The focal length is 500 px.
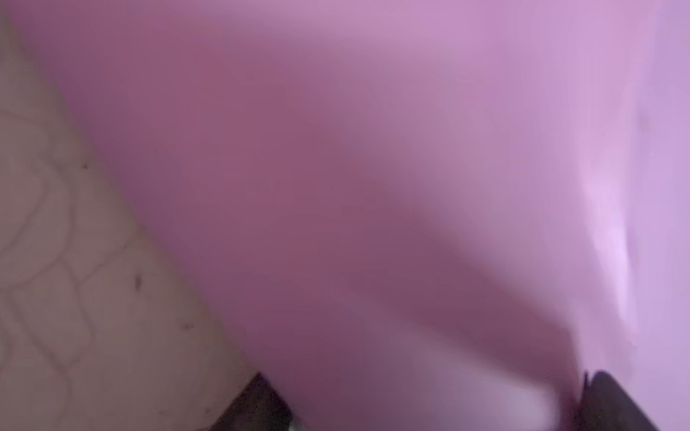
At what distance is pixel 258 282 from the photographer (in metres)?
0.099

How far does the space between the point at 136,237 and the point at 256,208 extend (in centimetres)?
1.9

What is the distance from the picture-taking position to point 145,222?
9.0cm

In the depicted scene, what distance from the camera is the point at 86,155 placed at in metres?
0.084

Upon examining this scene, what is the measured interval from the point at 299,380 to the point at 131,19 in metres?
0.067

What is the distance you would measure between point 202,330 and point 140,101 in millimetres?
39

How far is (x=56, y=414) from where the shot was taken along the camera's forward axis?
0.094m

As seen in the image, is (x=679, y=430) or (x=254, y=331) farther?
(x=679, y=430)

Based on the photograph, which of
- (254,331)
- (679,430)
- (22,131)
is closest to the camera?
(22,131)

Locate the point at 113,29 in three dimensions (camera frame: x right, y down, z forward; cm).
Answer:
(-3.4, -2.7, 7.9)

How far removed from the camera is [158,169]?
8.8cm

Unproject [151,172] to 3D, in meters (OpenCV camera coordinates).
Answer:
(-0.030, -0.007, 0.088)

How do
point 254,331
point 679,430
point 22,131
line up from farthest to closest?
point 679,430
point 254,331
point 22,131

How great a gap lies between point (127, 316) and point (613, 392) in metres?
0.081

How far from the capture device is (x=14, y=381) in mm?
90

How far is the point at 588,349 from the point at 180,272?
10.5 cm

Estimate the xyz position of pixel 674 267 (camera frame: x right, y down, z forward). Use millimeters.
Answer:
(102, 16, 144)

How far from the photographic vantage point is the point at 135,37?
8.0 cm

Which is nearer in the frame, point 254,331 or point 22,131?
point 22,131

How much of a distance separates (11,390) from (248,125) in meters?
0.050

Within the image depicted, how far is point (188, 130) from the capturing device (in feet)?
0.285

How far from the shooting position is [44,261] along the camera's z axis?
3.41 inches
